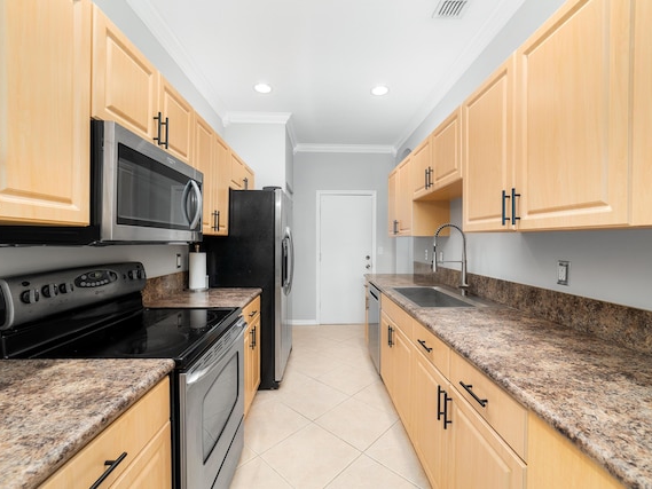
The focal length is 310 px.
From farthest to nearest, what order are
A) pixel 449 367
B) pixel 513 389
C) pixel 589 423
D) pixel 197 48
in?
pixel 197 48 > pixel 449 367 > pixel 513 389 > pixel 589 423

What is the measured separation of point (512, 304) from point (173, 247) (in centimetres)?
237

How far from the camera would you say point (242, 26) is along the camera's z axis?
2.16 meters

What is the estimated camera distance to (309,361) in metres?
3.28

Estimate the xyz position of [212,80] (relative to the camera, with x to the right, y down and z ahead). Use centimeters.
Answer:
(-104, -150, 288)

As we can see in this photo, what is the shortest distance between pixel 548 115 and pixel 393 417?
6.83 ft

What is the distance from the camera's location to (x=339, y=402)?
2.45m

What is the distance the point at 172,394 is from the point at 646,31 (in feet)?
5.58

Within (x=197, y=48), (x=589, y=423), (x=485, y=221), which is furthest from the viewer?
(x=197, y=48)

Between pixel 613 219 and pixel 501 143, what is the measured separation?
2.22 feet

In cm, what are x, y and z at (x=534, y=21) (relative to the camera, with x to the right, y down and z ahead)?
(114, -122, 167)

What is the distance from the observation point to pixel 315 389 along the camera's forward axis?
105 inches

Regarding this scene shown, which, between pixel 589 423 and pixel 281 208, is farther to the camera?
pixel 281 208

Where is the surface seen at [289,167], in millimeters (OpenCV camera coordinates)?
(-472, -999, 4056)

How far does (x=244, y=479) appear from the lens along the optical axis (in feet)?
5.51

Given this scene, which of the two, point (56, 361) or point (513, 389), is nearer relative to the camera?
point (513, 389)

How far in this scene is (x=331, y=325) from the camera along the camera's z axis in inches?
182

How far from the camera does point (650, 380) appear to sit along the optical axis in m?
0.83

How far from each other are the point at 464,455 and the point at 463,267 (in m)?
1.33

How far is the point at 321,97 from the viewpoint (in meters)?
3.16

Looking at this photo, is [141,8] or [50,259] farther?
[141,8]

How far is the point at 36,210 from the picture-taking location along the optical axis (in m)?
0.85

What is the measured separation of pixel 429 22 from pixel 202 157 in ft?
5.78
